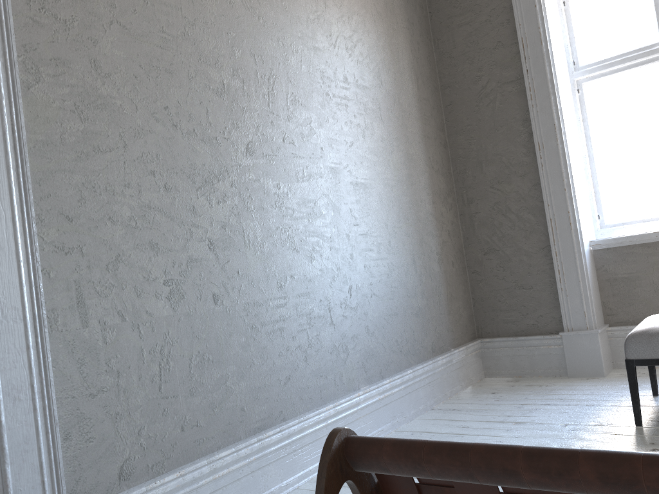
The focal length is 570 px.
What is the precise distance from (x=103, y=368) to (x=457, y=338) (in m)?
2.67

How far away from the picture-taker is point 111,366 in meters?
1.91

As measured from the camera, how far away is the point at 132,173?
2.09m

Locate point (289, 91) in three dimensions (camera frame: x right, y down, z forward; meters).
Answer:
(-0.33, -0.79, 2.90)

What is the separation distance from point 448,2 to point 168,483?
3811mm

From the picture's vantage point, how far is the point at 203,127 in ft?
7.87

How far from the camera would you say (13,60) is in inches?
69.5

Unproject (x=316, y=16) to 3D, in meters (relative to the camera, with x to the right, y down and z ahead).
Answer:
(-0.21, -1.29, 3.19)

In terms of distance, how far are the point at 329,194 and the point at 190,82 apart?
96 centimetres

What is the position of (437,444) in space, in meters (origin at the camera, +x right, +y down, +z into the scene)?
(0.09, 0.21, 0.59)

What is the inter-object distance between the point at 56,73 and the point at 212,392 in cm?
128

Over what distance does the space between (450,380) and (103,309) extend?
8.23 ft

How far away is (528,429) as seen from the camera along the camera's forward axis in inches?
113

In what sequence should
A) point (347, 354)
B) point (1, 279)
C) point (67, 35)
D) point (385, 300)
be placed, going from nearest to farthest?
point (1, 279)
point (67, 35)
point (347, 354)
point (385, 300)

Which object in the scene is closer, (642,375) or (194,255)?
(194,255)

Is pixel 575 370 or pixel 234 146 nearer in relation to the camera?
pixel 234 146

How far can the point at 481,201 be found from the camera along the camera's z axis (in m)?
4.24

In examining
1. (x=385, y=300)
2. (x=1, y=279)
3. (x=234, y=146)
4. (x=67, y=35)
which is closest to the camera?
(x=1, y=279)

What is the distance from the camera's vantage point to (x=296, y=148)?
113 inches

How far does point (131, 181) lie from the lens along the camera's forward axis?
81.8 inches

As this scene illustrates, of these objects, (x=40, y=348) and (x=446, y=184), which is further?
(x=446, y=184)

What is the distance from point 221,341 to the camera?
7.58ft

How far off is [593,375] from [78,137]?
11.0ft
